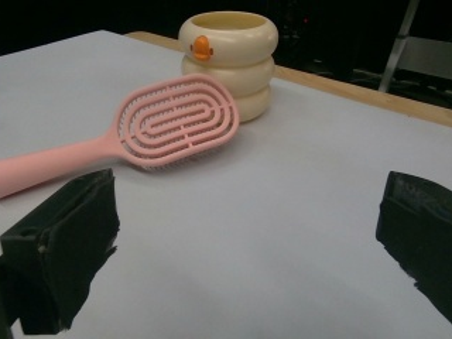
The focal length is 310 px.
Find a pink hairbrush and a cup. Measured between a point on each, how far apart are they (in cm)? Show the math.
Pink hairbrush: at (177, 116), depth ≈ 28.6 cm
Cup: at (228, 38), depth ≈ 28.3 cm
Difference across the image ≈ 8.6 cm
Depth difference = 28.6 − 28.3 = 0.3 cm
Distance = √(difference across the image² + depth difference²) = √(8.6² + 0.3²) = 8.6 cm
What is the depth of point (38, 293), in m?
0.06
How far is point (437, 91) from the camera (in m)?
1.79
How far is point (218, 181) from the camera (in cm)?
26.9
